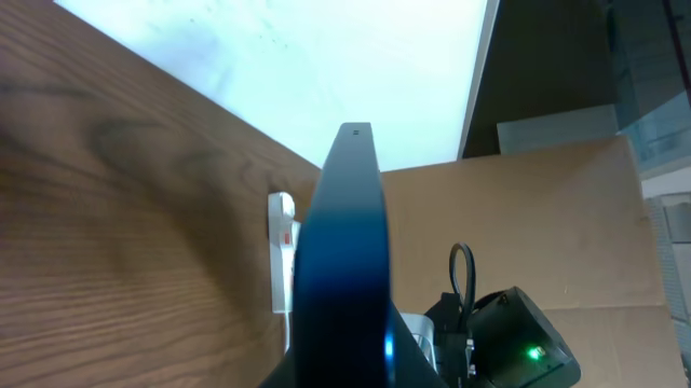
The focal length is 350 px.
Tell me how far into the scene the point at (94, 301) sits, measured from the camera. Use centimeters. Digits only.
28.4
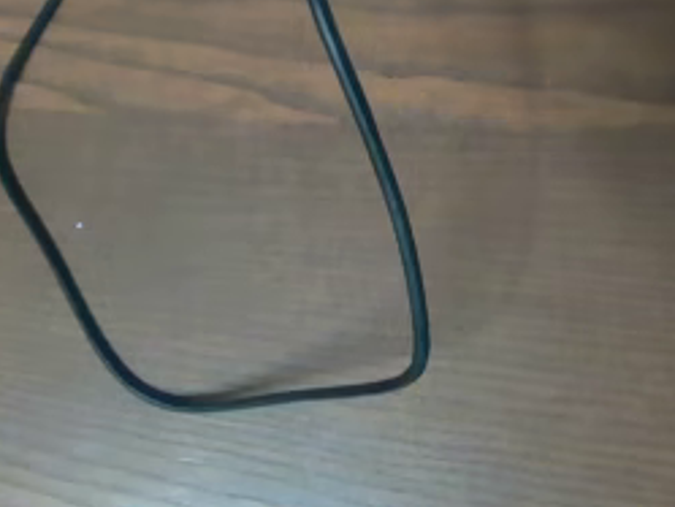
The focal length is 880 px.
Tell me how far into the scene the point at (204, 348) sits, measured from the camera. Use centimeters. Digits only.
34.9
